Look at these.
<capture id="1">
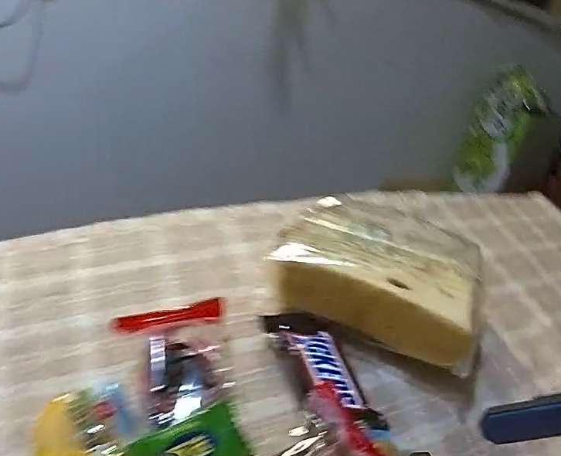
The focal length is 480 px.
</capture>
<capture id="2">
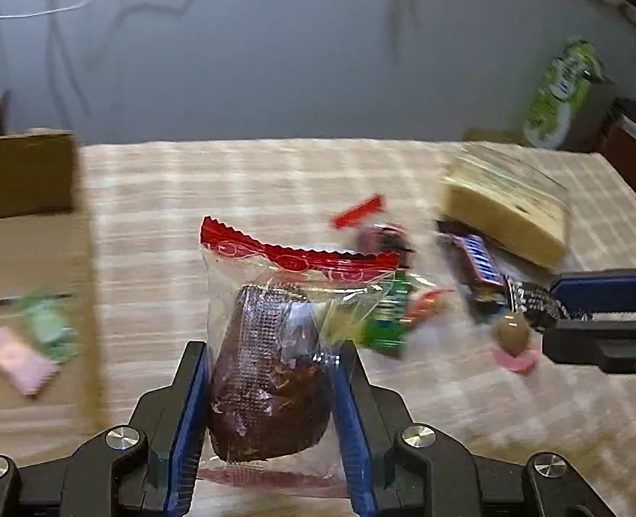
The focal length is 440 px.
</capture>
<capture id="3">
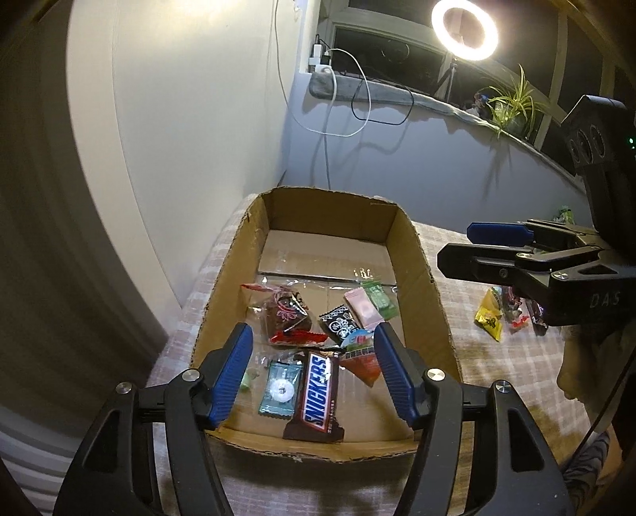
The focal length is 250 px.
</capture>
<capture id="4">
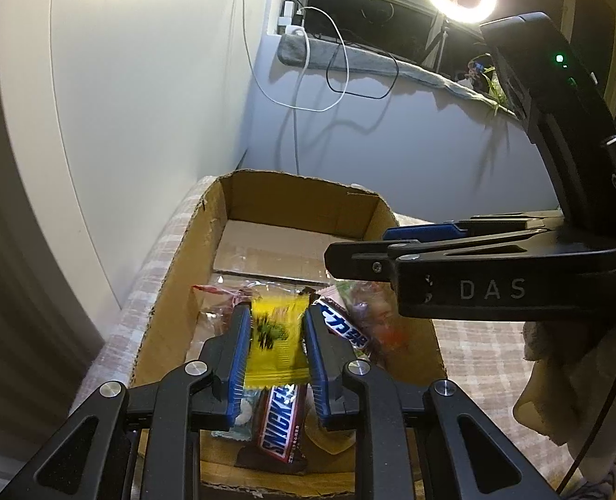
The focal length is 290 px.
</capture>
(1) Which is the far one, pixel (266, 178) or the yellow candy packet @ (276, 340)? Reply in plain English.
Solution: Pixel (266, 178), I'd say.
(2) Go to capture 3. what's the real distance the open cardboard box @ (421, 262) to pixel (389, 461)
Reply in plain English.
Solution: They're about 18.0cm apart.
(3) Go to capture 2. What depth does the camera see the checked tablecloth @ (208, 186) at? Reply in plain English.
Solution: 31.6cm.
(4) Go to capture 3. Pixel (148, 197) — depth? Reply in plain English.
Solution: That's 15.4cm.
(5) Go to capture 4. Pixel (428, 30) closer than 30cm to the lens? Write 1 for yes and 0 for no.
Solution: 0
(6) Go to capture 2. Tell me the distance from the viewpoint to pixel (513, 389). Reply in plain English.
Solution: It's roughly 25.2cm from the lens.
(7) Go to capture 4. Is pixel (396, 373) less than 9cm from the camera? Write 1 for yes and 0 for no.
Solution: 0
